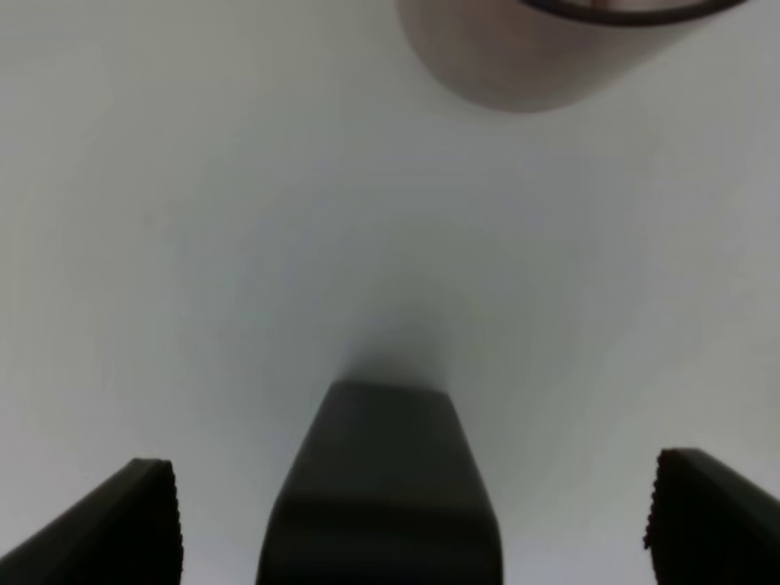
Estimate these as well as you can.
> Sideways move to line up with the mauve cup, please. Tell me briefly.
Looks like 2.5 cm to the right.
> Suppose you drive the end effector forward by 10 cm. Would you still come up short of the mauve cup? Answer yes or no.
no
